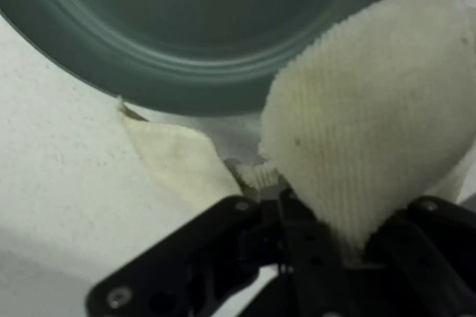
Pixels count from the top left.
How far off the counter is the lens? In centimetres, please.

23.5

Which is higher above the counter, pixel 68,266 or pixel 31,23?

pixel 31,23

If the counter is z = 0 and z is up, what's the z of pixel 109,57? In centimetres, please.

1.7

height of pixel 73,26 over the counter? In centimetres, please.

1.6

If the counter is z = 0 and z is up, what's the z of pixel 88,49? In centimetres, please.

1.9

